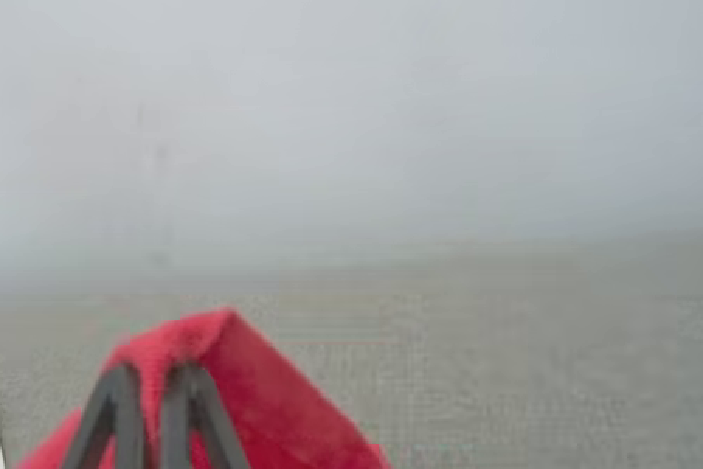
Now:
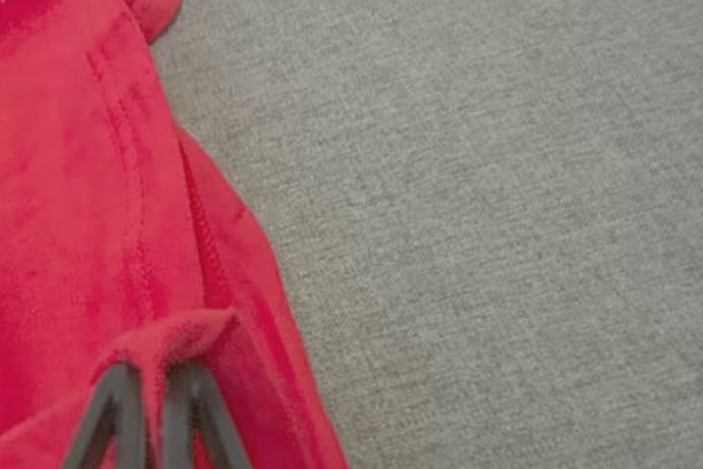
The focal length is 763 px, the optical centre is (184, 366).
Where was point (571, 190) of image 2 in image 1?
out of view
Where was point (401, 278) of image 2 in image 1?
out of view
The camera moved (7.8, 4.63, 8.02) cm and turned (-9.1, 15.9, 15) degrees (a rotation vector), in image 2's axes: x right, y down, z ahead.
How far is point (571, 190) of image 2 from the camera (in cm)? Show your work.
In image 1: out of view, so can't triangulate
Estimated depth ≈ 16.5 cm
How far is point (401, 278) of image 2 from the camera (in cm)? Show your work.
In image 1: out of view, so can't triangulate
Estimated depth ≈ 16.2 cm
